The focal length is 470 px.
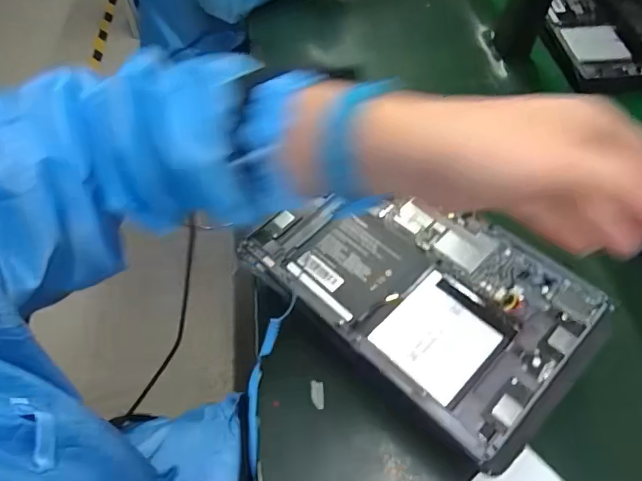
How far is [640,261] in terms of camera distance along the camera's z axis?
0.517 m

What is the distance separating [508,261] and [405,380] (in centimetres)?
13.7

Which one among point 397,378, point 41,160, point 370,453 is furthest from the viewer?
point 370,453

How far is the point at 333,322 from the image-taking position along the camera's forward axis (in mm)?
378

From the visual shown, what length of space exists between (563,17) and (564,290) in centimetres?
51.6

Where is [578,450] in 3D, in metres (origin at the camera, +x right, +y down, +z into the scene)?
(0.287, 0.236, 0.549)

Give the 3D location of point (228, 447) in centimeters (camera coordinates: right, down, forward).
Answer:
(-10.8, 24.2, 54.4)

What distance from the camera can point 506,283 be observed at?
0.394m

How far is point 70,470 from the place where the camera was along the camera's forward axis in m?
0.248

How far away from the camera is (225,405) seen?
601 millimetres

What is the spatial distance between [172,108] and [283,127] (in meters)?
0.074

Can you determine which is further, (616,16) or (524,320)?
(616,16)

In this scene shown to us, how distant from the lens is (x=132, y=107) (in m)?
0.280

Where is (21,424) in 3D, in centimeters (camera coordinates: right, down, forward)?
(-15.0, 9.2, 22.7)

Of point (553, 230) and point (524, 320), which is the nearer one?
point (553, 230)

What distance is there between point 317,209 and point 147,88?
202 millimetres

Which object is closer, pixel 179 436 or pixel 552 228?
pixel 552 228

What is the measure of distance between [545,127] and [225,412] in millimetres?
510

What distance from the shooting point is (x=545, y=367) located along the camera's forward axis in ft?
1.159

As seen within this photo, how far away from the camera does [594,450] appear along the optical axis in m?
0.541

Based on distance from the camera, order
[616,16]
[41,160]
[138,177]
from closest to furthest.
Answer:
[41,160], [138,177], [616,16]

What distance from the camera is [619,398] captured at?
1.780 ft
